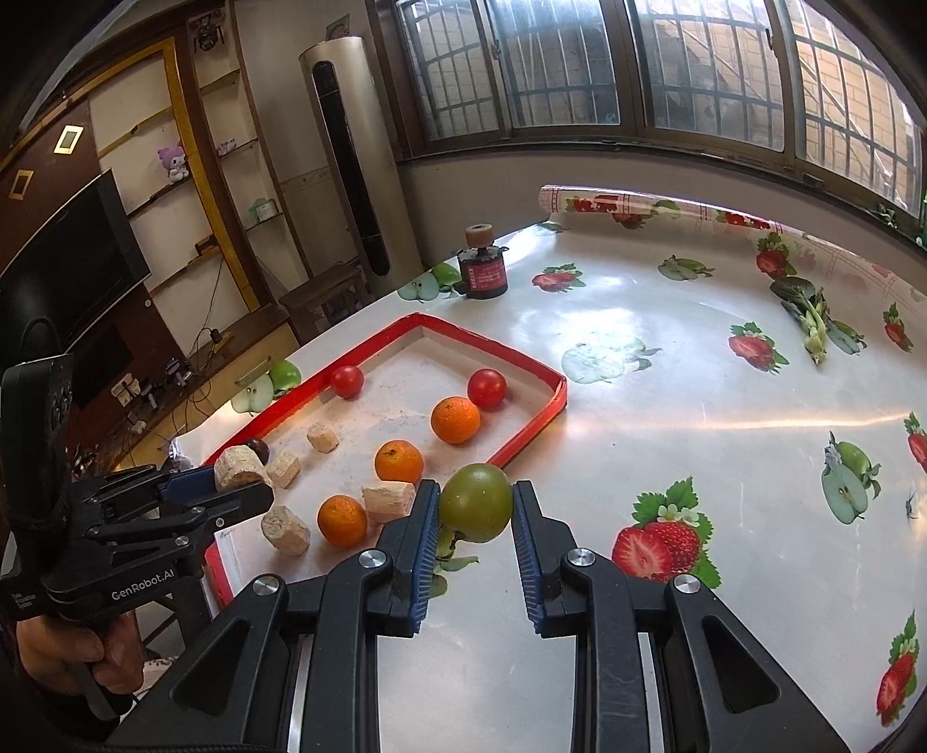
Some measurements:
grip width for the orange at <455, 416> - 4cm.
point-to-point distance the orange at <455, 416>–the green round fruit at <474, 503> - 15cm.
the orange at <455, 416>-the red-rimmed white tray at <423, 359> closer to camera - The orange.
